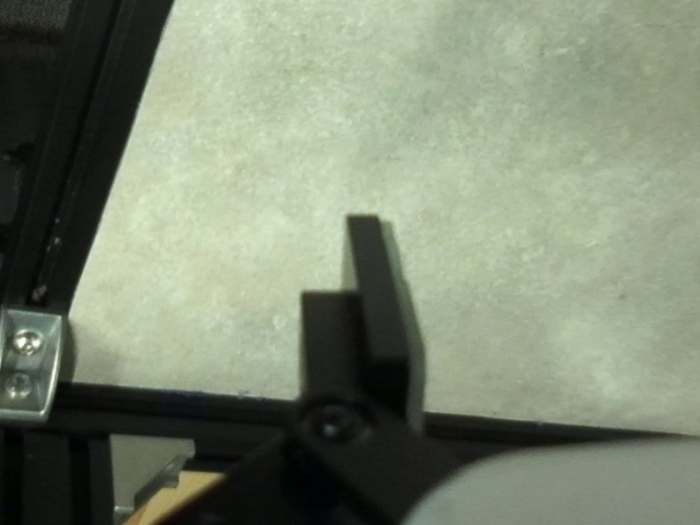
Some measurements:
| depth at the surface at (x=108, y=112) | 9 inches |
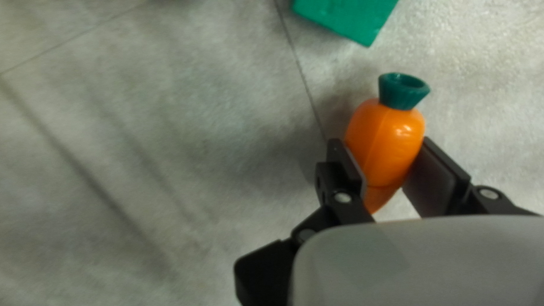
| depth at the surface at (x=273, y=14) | 6 inches |
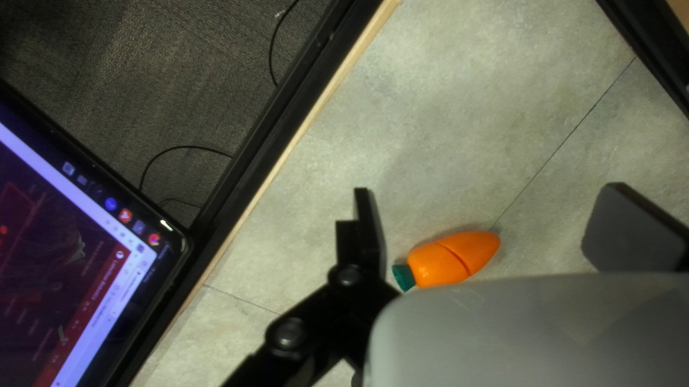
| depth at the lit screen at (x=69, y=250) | 10 inches |
